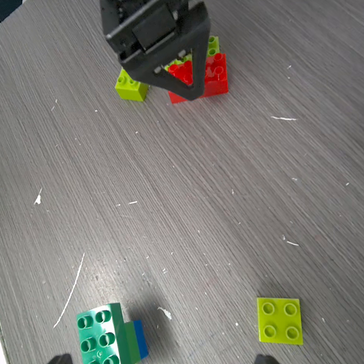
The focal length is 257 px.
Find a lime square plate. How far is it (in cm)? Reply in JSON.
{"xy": [279, 321], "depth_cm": 20.2}
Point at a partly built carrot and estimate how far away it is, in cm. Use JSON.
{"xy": [107, 355], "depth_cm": 19.3}
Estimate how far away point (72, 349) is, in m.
0.27
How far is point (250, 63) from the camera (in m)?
0.28
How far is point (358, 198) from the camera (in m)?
0.22
